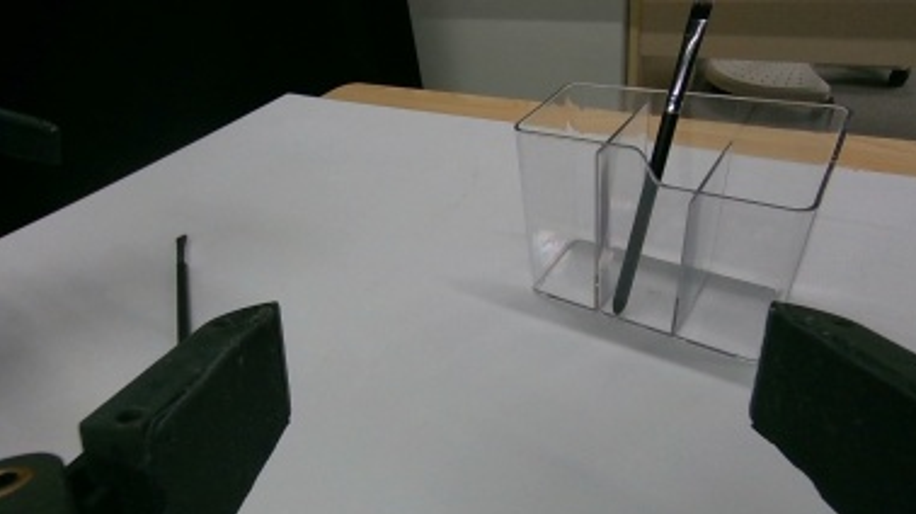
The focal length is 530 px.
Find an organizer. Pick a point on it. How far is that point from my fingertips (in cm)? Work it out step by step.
Where the fingertips would meet: pixel (513, 321), depth ≈ 11.2 cm
Organizer: pixel (752, 156), depth ≈ 24.3 cm
Forward = object depth - fingertip depth = 24.3 - 11.2 = 13.1 cm
Right of the fingertips ≈ 12.1 cm
Down from the fingertips ≈ -6.9 cm
Distance = sqrt(forward^2 + right^2 + down^2) = sqrt(13.1^2 + 12.1^2 + (-6.9)^2) = 19.1 cm
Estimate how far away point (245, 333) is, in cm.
8.0
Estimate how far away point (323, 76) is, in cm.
157.0
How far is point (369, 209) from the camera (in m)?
0.411
